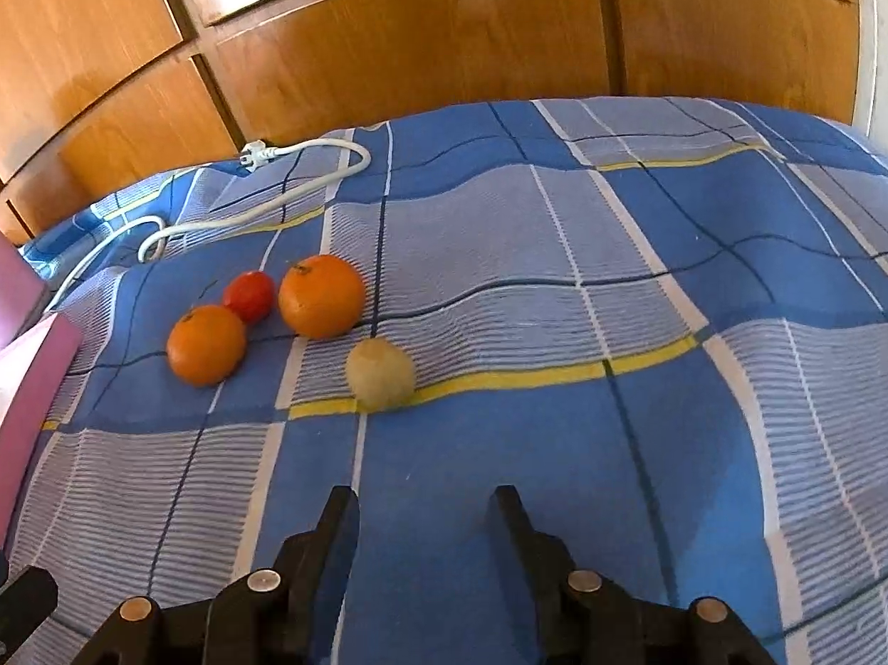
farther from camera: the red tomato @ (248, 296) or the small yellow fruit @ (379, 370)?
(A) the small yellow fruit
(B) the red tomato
(B)

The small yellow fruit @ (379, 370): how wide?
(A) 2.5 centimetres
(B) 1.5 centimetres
(A)

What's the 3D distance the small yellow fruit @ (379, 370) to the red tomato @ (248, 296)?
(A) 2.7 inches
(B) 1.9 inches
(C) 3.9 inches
(C)

